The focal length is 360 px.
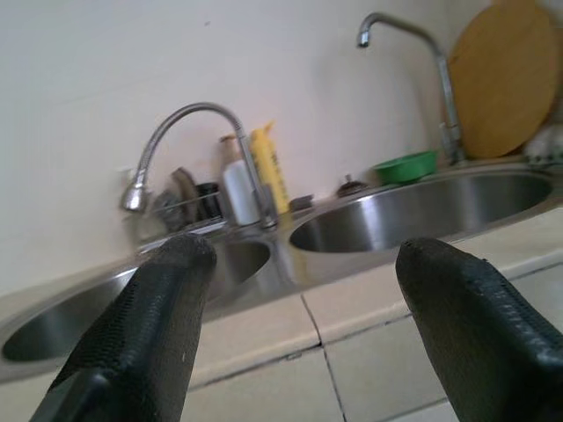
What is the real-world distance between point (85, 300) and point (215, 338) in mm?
450

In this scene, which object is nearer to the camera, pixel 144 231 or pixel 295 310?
pixel 295 310

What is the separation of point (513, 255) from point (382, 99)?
24.91 inches

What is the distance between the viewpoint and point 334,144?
82.9 centimetres

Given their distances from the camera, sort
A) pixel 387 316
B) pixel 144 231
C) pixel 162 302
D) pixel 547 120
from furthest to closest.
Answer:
pixel 144 231
pixel 547 120
pixel 387 316
pixel 162 302

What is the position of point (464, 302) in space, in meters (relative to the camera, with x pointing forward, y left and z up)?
(0.070, -0.035, -0.018)

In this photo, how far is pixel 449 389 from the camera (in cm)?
7.8

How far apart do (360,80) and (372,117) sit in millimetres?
89

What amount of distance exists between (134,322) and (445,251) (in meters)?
0.07

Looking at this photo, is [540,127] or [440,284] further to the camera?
[540,127]

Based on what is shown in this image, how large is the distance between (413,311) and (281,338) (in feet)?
0.57

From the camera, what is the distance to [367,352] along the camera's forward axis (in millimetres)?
251

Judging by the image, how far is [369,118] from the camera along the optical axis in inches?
32.82

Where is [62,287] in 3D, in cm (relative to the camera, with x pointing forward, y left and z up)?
(69.6, 43.3, -14.8)

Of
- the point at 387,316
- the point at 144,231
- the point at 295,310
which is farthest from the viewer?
the point at 144,231

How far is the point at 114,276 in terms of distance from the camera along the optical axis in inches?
26.50

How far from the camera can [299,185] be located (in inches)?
32.59

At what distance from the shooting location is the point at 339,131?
2.716 ft

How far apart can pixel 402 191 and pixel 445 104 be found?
0.23m

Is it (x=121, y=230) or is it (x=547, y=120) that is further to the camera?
(x=121, y=230)

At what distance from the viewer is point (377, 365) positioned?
253 millimetres

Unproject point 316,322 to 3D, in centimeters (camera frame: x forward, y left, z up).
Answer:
(26.4, -2.3, -8.2)

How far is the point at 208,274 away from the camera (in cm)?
10.0
